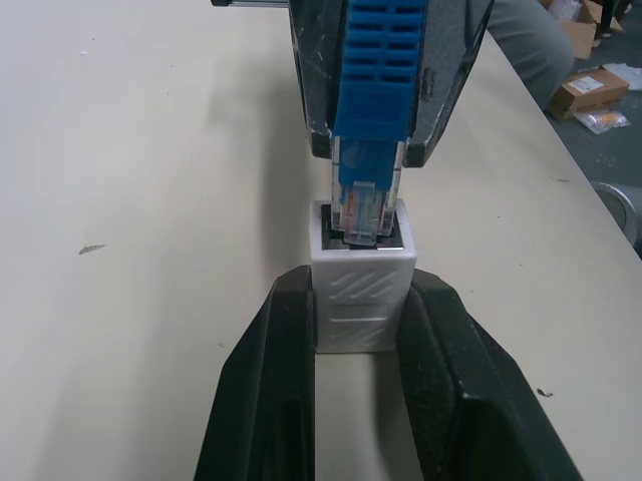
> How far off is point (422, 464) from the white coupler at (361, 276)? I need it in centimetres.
Approx. 3.8 cm
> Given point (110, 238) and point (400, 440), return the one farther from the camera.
Point (110, 238)
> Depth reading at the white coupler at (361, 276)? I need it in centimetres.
Approx. 7.8 cm
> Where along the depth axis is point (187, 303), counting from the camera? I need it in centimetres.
Approx. 11.3 cm
